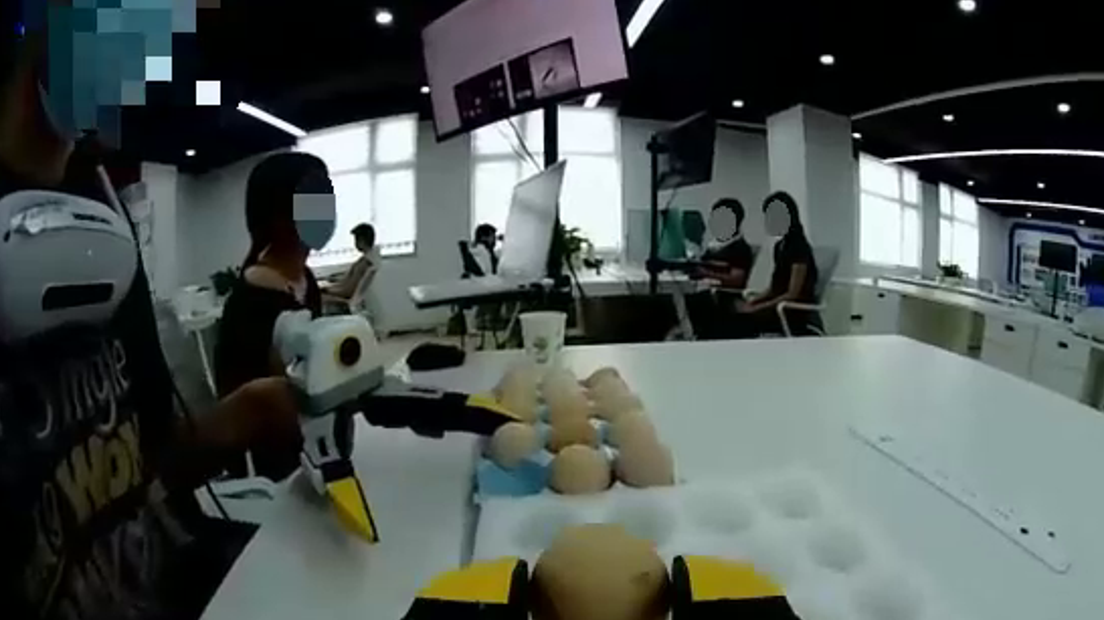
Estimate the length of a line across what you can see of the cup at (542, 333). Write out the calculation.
Physical size ≈ 7.8 cm
Opposite edges: (542, 312), (542, 364)
Apparent size = 364 - 312 = 52 px
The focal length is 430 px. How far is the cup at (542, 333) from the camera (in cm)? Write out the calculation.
Depth = focal length * physical size / apparent size = 430 * 7.8 / 52 = 64.5 cm
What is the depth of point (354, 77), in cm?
296.4
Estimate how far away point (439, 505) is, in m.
0.30
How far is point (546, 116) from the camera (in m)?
0.85
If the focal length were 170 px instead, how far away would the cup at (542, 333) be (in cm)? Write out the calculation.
Depth = focal length * physical size / apparent size = 170 * 7.8 / 52 = 25.5 cm
